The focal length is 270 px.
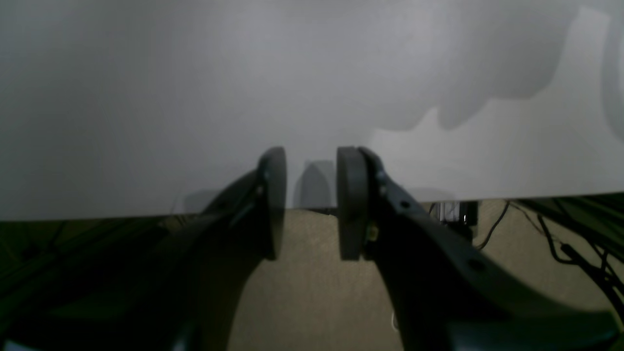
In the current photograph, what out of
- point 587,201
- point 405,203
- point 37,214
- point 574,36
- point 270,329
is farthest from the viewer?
point 270,329

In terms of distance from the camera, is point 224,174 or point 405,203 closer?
point 405,203

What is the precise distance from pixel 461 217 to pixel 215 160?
897 mm

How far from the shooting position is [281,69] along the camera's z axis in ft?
0.409

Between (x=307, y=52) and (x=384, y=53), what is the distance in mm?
35

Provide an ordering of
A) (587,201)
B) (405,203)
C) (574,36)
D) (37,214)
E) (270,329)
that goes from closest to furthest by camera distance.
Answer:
(405,203) < (574,36) < (37,214) < (587,201) < (270,329)

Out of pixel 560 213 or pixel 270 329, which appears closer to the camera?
pixel 560 213

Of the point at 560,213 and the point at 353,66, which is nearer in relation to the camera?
the point at 353,66

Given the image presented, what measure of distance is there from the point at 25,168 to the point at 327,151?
0.560 ft

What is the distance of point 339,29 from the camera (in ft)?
0.390

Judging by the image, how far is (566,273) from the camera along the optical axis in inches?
36.92

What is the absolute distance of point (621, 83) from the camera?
4.53 inches

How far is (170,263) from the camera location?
6.0cm

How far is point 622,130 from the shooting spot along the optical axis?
12.0cm

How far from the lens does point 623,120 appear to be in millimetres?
119

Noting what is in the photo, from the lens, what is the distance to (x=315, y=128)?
129 millimetres

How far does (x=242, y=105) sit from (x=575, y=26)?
0.501ft

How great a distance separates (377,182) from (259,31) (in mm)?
90

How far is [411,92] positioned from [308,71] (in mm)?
49

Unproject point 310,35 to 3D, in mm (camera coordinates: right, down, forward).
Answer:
(-3, -65, 120)

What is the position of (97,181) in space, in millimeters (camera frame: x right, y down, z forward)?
(-121, 1, 145)

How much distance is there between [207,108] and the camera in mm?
132

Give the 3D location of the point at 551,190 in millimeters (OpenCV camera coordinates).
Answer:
(115, 6, 129)
